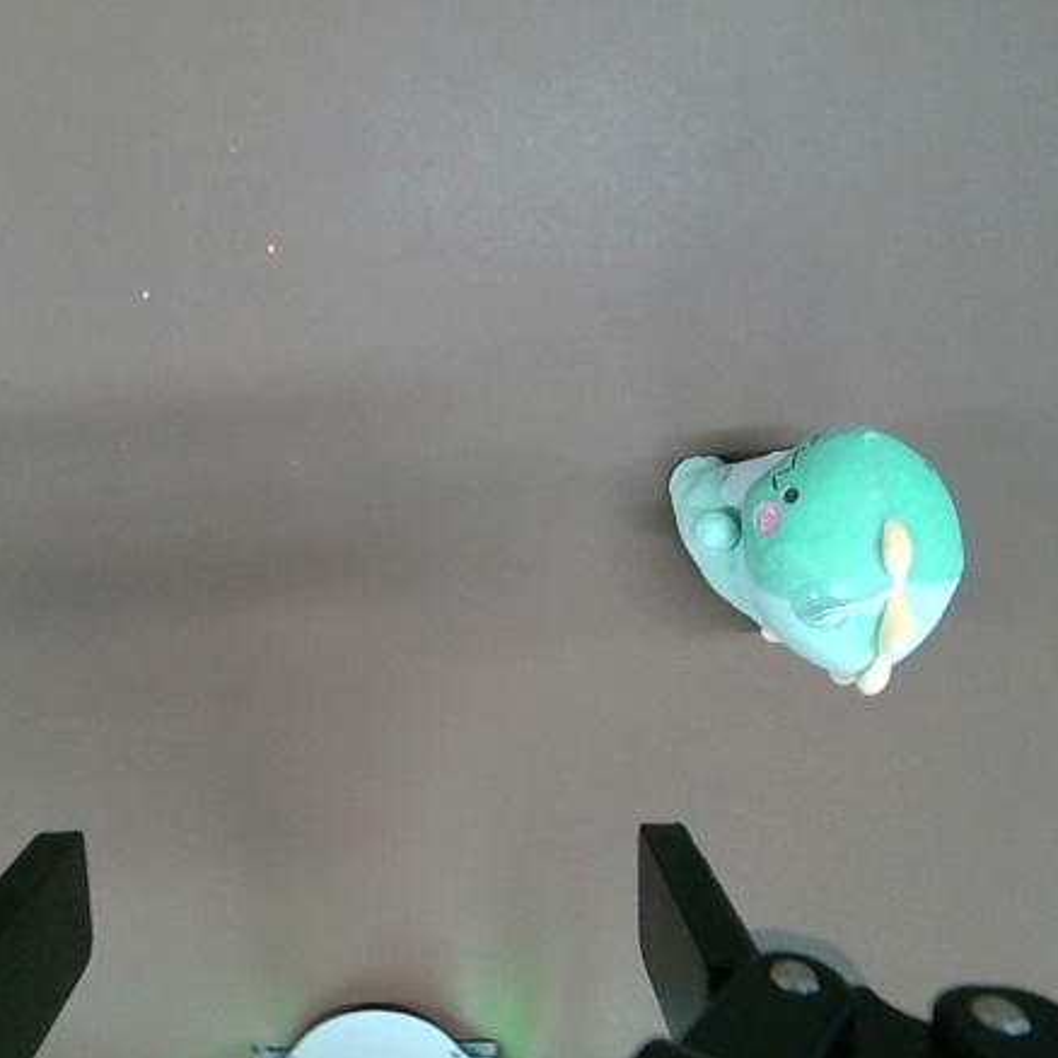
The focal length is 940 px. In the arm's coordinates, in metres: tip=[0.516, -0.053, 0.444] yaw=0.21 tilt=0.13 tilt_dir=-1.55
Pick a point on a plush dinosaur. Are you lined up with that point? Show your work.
Plush dinosaur: pixel (832, 537)
Spot straight below the gripper: (419, 426)
Gap right in the picture ≈ 0.200 m
Gap up in the picture ≈ -0.028 m
Picture right, in the arm's axes = (cos(yaw), sin(yaw)) = (cos(0.21), sin(0.21)) = (0.978, 0.208)
Picture up, in the arm's axes = (-sin(yaw), cos(yaw)) = (-0.208, 0.978)
Move = gap right × picture right + gap up × picture up = 0.200 × (0.978, 0.208) + (-0.028) × (-0.208, 0.978) = (0.201, 0.014) m
Goal = tip + move = (0.516, -0.053) + (0.201, 0.014) = (0.717, -0.039) m
Distance to move = √(0.201² + 0.014²) = 0.201 m
Lined up (within 0.02 m)? 0.201 ≥ 0.02, so no
